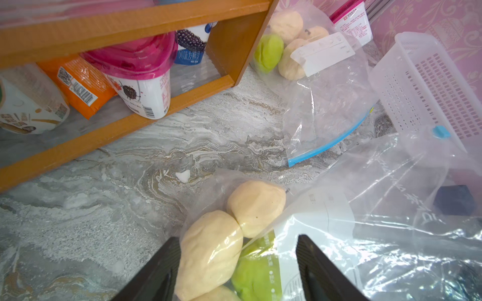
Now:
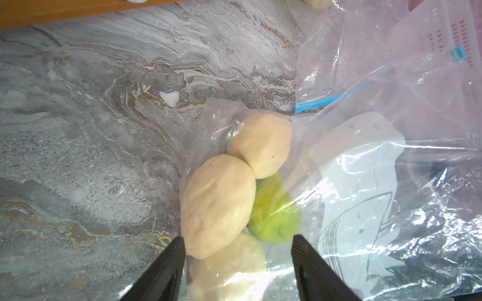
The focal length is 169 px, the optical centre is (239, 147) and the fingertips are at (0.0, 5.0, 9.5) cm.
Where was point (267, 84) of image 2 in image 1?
[261, 147]
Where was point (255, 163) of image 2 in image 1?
[242, 221]
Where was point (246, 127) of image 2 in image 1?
[237, 190]
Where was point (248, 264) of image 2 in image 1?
out of view
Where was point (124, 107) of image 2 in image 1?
[150, 190]
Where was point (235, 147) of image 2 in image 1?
[229, 206]
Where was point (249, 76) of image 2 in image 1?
[245, 144]
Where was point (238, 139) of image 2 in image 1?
[231, 199]
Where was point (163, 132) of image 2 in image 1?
[179, 204]
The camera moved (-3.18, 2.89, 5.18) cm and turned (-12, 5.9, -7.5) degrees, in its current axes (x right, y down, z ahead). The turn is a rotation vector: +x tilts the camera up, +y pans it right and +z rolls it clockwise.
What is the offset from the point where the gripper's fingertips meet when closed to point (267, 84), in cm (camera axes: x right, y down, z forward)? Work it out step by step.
Same point in image 1: (261, 147)
Lens distortion: small, but non-square pixels can throw off triangulation
Estimated depth ≈ 26.4 cm
Right of the camera ≈ 4.4 cm
Down from the camera ≈ -9.2 cm
Offset = (right, down, depth) - fingertips = (4.4, -9.2, 26.4) - (0.0, 5.0, 9.5) = (4.4, -14.2, 16.9) cm
Is that point where the fingertips would close? no
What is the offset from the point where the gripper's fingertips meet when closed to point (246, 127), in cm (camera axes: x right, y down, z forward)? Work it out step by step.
Same point in image 1: (237, 190)
Lens distortion: small, but non-square pixels can throw off triangulation
Estimated depth ≈ 18.1 cm
Right of the camera ≈ 0.7 cm
Down from the camera ≈ -2.0 cm
Offset = (right, down, depth) - fingertips = (0.7, -2.0, 18.1) - (0.0, 5.0, 9.5) = (0.7, -7.0, 8.6) cm
Is that point where the fingertips would close? no
